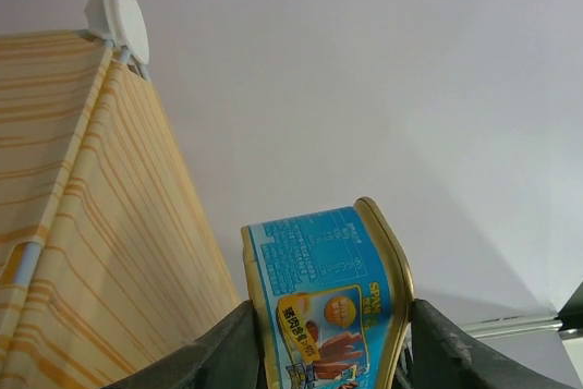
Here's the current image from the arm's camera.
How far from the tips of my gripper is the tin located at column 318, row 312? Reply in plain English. The tin located at column 318, row 312 lies roughly 17 mm from the fingertips.
